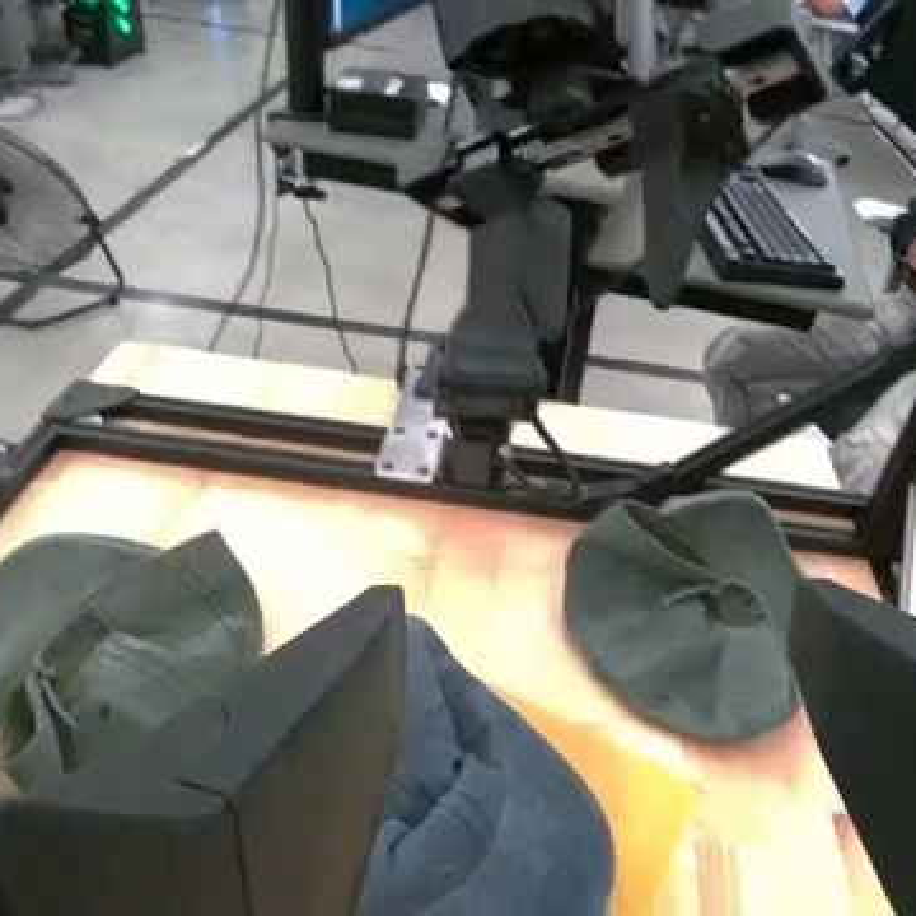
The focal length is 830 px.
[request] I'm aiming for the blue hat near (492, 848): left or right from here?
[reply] Left
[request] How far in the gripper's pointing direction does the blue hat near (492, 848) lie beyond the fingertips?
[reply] 0.221 m
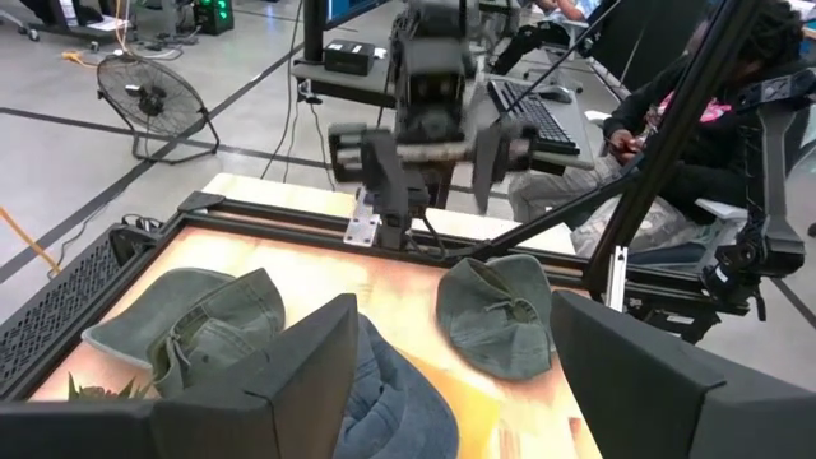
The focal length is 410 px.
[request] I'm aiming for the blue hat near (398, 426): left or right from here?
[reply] Left
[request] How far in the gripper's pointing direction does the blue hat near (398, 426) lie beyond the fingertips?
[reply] 0.222 m
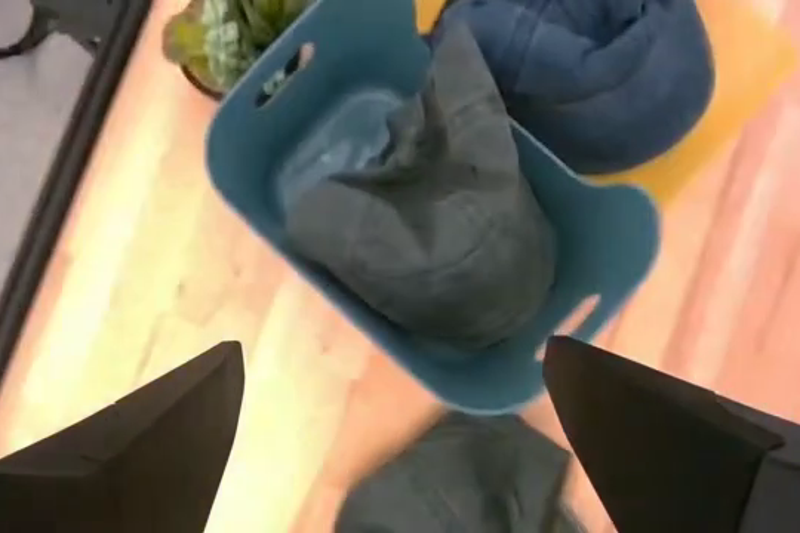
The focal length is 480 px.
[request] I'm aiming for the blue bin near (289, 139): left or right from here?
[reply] Left
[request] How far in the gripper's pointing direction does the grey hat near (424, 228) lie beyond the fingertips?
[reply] 0.209 m
